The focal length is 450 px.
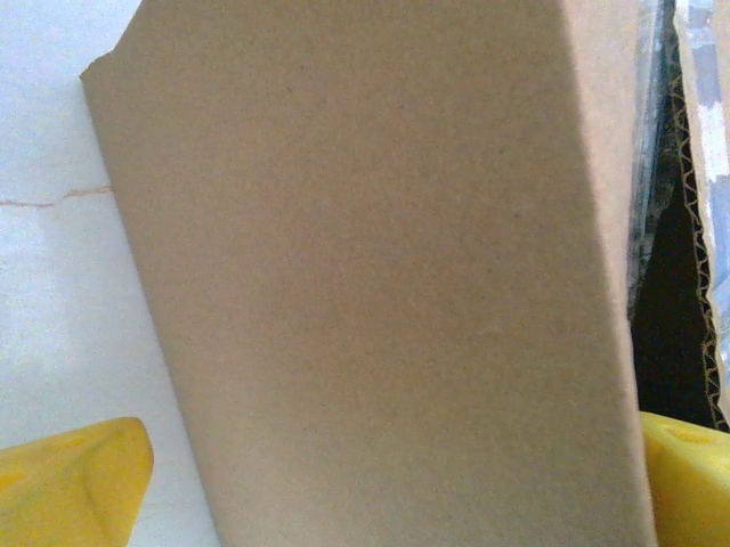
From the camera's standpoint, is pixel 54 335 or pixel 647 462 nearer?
pixel 647 462

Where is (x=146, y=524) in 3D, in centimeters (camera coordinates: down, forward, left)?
(9.0, 15.8, 7.8)

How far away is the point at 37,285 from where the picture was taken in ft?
0.467

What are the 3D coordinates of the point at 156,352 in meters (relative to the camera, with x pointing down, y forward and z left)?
(0.030, 0.165, 0.077)

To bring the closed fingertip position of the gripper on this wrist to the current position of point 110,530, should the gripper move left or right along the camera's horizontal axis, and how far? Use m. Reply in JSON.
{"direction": "left", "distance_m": 0.048}

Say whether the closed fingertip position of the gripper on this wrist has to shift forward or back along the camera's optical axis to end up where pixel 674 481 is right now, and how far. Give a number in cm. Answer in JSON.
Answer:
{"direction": "back", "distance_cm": 2.1}

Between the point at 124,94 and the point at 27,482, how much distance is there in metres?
0.105

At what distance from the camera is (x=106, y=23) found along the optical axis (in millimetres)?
163

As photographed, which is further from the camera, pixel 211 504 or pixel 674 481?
pixel 211 504

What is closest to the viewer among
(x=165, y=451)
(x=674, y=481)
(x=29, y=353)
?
(x=674, y=481)

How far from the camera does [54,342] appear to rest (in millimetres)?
144

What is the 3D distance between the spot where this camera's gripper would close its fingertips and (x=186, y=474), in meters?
0.111

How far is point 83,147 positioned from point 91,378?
8.0cm

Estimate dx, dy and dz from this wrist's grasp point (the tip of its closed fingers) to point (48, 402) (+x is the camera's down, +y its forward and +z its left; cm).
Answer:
(0.7, 4.9, 10.3)

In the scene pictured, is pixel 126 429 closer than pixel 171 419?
Yes

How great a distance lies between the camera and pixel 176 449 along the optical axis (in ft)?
0.549

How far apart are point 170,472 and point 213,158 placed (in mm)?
124

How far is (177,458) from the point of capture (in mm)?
167

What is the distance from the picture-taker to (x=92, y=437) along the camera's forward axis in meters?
0.082

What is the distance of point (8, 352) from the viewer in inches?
5.37

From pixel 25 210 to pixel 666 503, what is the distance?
0.183 m

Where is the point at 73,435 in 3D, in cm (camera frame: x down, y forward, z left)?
(3.0, 8.3, 5.4)

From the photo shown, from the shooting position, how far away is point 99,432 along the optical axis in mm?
83

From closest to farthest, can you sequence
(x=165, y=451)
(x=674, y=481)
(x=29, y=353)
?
(x=674, y=481)
(x=29, y=353)
(x=165, y=451)

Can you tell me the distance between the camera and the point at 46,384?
14.2 centimetres

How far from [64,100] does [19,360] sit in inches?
3.44

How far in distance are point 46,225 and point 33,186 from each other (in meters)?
0.013
